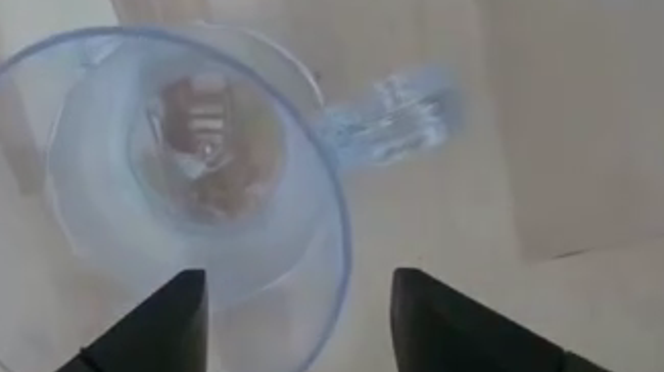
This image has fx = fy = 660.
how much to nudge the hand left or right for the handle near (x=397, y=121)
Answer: Right by 33 mm
